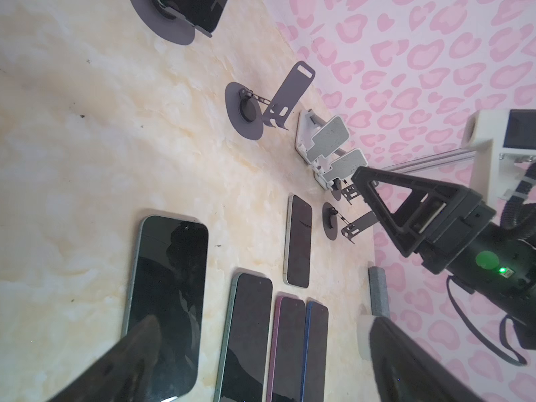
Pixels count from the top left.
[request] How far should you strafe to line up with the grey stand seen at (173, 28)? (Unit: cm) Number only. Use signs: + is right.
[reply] -10.9
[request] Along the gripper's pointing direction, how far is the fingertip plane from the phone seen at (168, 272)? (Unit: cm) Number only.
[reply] 9.6
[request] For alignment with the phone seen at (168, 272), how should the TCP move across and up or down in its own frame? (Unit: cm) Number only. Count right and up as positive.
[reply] [-8.9, -6.3]
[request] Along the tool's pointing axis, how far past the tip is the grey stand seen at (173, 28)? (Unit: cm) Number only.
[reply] 26.2
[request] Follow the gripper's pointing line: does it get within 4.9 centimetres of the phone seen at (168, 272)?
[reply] Nope
